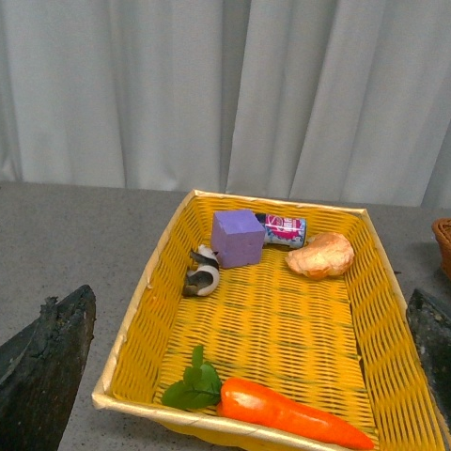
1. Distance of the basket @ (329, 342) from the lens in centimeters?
Roughly 43.5 centimeters.
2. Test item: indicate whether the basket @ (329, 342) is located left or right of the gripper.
Right.
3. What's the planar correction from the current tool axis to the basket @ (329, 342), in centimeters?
12.6 centimeters right, 26.3 centimeters down.
